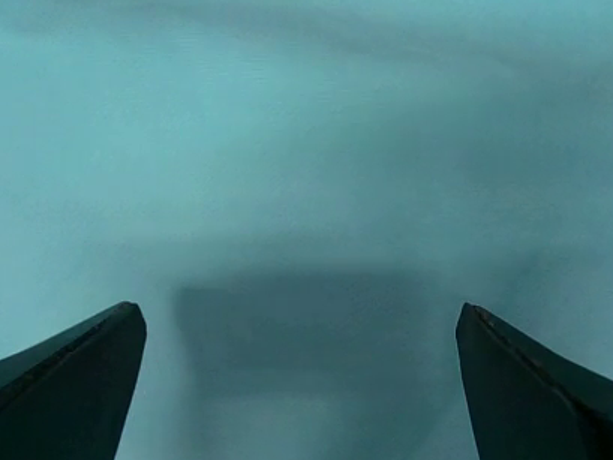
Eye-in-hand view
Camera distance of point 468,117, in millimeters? It's about 150 mm away.
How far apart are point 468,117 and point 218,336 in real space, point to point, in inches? About 3.7 in, straight-line.
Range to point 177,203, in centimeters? Depth: 16.6 cm.
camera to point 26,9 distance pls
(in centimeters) 16.0 cm from the camera.
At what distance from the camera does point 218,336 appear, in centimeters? The camera is 17.4 cm from point 218,336.
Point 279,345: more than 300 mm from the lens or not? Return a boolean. False
